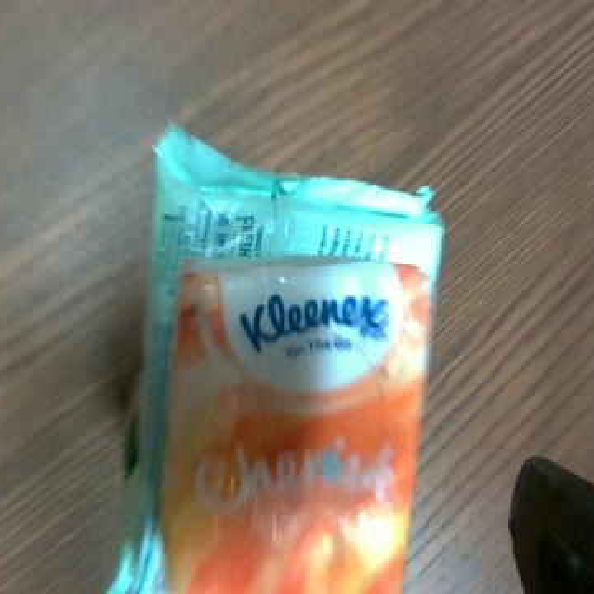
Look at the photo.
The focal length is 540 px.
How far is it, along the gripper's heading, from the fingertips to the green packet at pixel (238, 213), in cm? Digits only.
5

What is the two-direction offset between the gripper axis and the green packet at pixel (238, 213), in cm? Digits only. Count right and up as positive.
(1, 3)

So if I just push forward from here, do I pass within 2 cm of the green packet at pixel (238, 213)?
no

